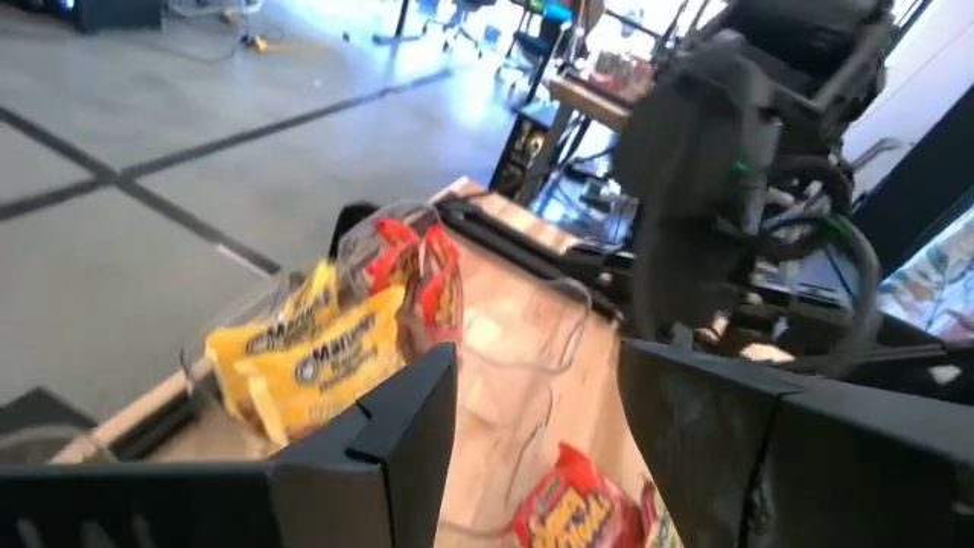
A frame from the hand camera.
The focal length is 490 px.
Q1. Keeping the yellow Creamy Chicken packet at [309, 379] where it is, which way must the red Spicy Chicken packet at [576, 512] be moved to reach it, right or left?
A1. left

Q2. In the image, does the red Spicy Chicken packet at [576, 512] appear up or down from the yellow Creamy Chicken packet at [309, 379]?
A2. down

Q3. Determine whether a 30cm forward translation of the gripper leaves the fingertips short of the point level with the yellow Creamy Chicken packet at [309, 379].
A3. no

